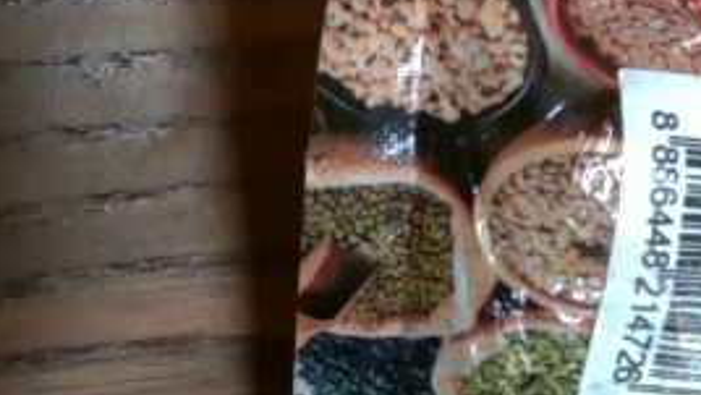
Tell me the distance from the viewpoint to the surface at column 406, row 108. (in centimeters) 8.1 cm
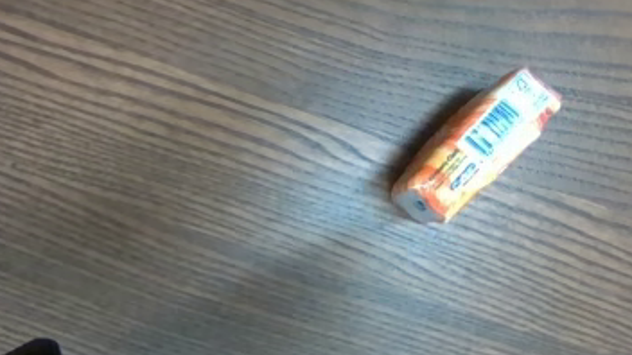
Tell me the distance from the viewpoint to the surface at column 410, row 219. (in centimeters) 28.9 cm
